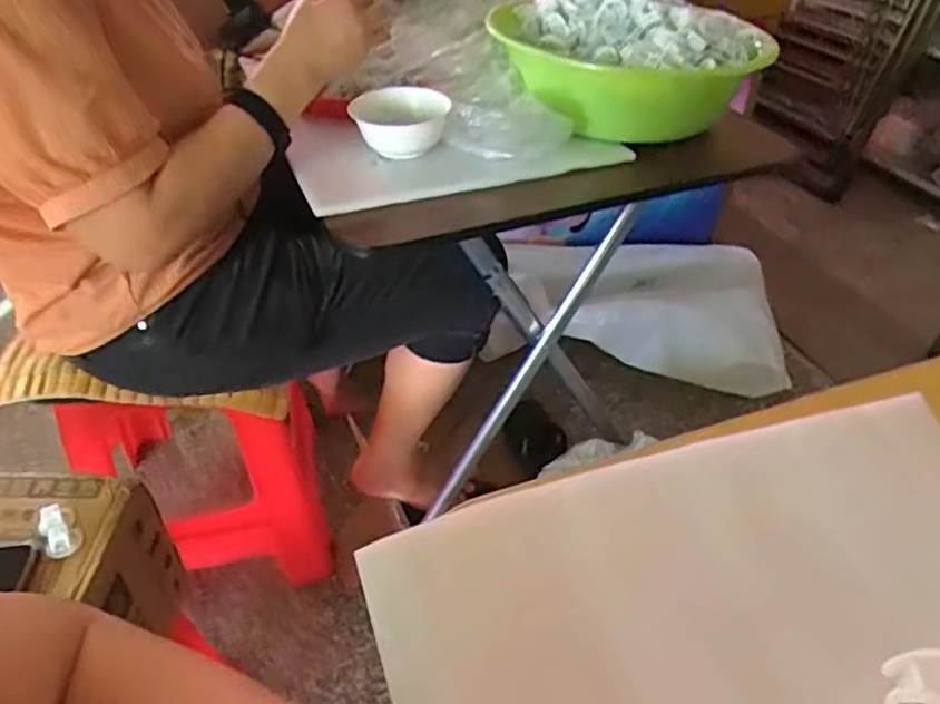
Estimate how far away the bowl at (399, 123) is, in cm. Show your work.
Edge pixels: (346, 109), (451, 109)
Actual size ≈ 11.9 cm
Size in pixels = 451 - 346 = 105 px
Focal length ≈ 710 px
Depth = focal length * actual size / size in pixels = 710 * 11.9 / 105 = 80.5 cm
